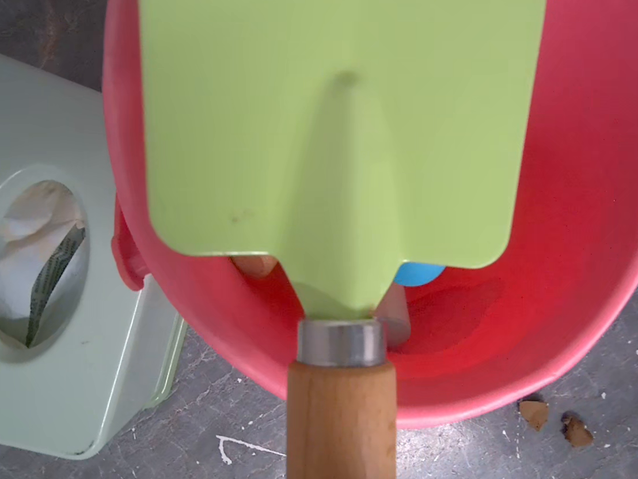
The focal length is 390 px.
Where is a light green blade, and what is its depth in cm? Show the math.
Position in the image: (336, 90)
Edge pixels: (146, 142), (522, 142)
Span in pixels = 522 - 146 = 376 px
Physical span ≈ 6.9 cm
Depth = focal length × physical span / span in pixels = 390 × 6.9 / 376 = 7.2 cm
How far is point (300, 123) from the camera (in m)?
0.068
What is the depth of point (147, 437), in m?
0.301
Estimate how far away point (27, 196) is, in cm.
19.4
